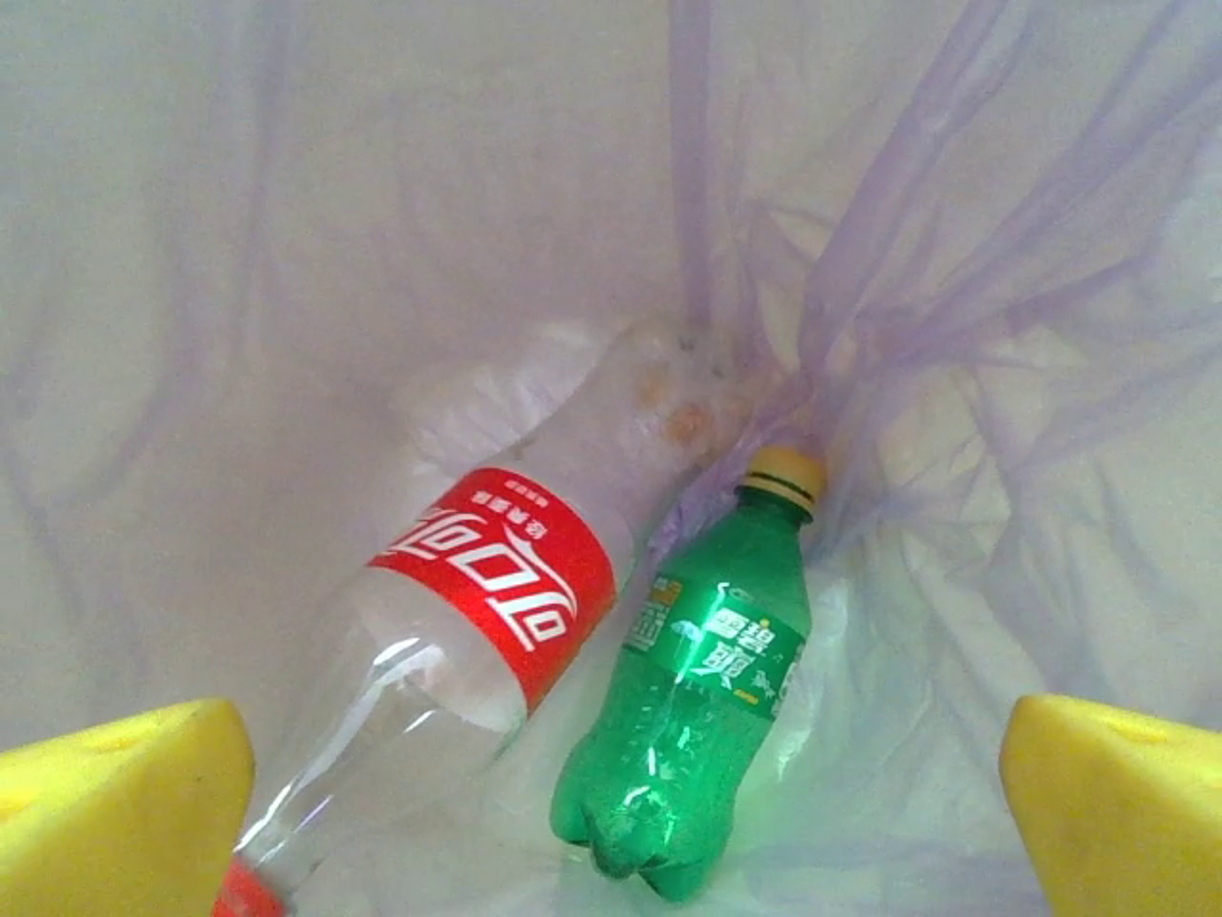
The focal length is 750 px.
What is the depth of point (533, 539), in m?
0.20
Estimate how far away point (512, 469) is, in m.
0.22
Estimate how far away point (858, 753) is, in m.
0.31
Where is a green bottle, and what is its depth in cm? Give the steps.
Pixel: (697, 709)
Opposite edges: (616, 877), (789, 450)
Size in pixels = √((789 - 616)² + (877 - 450)²) = 461 px
True size ≈ 16.9 cm
Distance = focal length · true size / size in pixels = 750 · 16.9 / 461 = 27.5 cm
